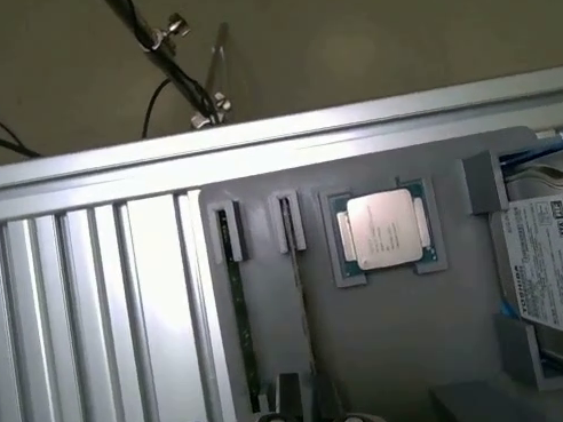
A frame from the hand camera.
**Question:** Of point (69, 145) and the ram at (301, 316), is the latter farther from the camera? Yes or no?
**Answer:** no

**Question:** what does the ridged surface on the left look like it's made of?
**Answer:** It looks like bare aluminium.

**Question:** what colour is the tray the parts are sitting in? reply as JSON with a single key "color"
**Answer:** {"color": "grey"}

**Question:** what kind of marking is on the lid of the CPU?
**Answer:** small printed text

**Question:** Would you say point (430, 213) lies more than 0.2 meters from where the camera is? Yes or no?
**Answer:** yes

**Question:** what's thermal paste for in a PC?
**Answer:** helping heat move from chip to cooler

